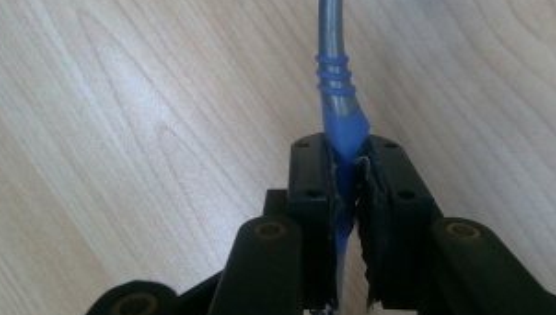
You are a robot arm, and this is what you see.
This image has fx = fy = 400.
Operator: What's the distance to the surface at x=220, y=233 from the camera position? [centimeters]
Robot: It's about 14.8 cm away.
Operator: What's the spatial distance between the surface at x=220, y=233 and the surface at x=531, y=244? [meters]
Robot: The distance is about 0.114 m.
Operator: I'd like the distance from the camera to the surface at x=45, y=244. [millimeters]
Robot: It's 152 mm away.
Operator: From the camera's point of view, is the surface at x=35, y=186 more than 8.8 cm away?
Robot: yes
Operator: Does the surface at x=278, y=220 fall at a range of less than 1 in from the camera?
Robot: no
